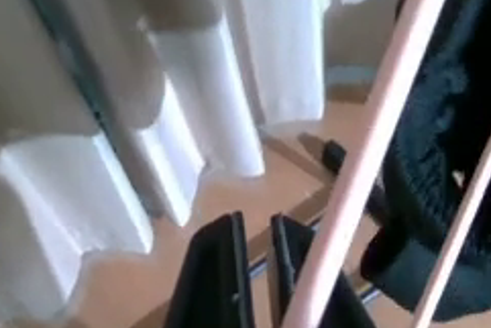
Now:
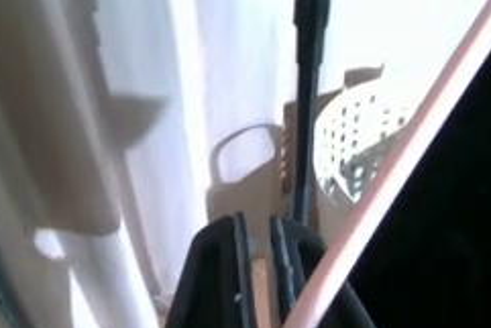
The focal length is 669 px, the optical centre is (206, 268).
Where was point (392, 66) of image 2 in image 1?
out of view
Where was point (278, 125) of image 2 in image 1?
out of view
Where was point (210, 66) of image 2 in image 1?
out of view
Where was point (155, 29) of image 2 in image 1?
out of view
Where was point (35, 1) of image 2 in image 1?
out of view
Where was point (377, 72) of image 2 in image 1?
out of view
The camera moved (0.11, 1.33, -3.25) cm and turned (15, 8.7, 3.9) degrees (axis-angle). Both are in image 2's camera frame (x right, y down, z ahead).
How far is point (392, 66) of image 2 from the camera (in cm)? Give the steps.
Match in image 1: out of view, so can't triangulate
Depth by eye ≈ 146.1 cm
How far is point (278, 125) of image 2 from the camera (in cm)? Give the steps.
Match in image 1: out of view, so can't triangulate
Depth by eye ≈ 120.3 cm
